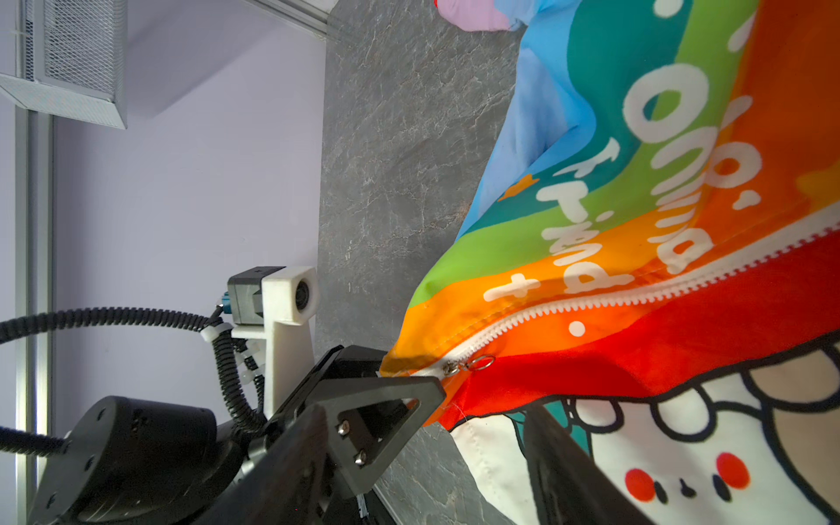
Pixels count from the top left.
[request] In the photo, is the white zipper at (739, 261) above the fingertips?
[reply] Yes
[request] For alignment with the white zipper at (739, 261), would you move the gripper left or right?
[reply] Right
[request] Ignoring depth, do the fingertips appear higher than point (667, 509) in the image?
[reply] Yes
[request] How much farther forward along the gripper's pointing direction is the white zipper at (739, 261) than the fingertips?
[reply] Roughly 1.8 inches
